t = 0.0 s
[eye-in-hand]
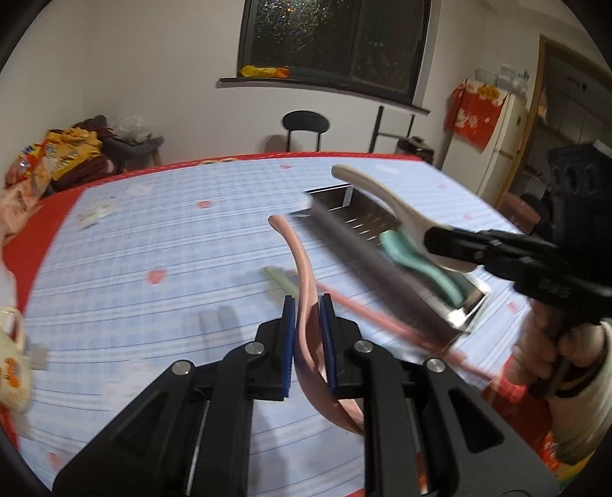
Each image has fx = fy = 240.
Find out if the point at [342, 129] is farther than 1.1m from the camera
yep
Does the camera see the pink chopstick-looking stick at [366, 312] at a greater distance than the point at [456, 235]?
yep
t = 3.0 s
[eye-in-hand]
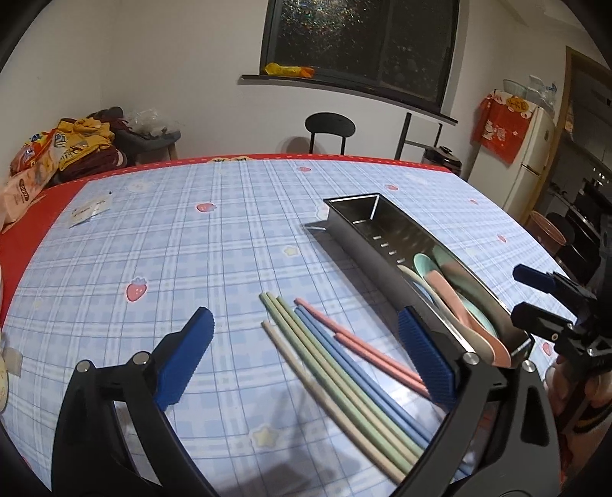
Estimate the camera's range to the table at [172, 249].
0.236m
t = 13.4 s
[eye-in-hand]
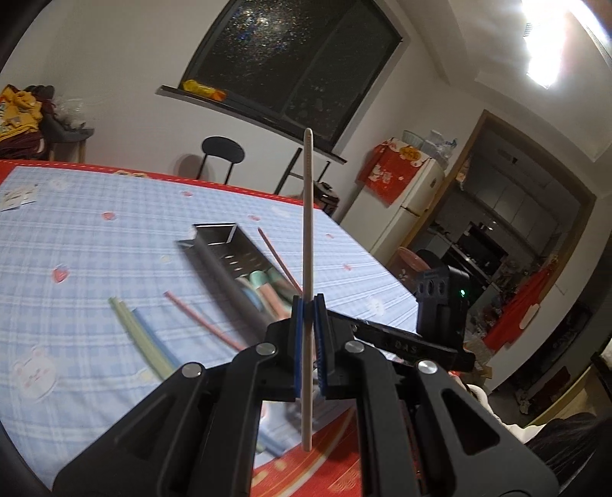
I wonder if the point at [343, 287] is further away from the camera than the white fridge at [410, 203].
nope
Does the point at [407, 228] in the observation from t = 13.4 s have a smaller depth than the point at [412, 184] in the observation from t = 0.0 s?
nope
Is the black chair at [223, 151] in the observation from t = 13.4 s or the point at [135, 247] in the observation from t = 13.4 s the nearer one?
the point at [135, 247] in the observation from t = 13.4 s
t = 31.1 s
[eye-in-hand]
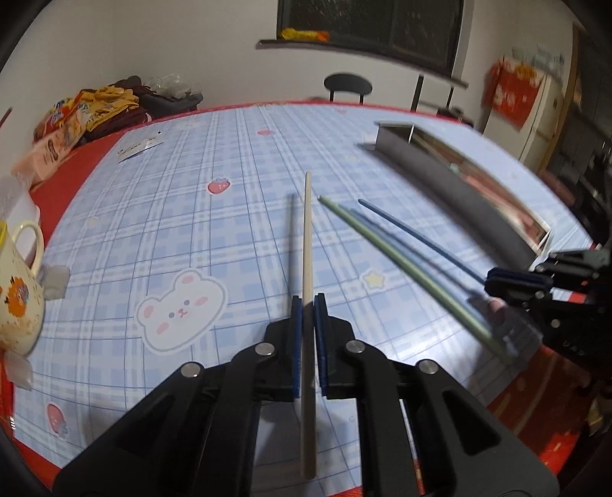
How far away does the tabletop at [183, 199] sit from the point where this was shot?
0.213m
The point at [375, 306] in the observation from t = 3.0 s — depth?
0.214m
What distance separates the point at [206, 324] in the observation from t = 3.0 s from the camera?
0.099m
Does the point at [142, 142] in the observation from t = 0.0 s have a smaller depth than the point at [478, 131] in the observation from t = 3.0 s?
yep
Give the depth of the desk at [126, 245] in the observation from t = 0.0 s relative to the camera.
0.260m
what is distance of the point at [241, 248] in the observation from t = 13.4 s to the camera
0.415m
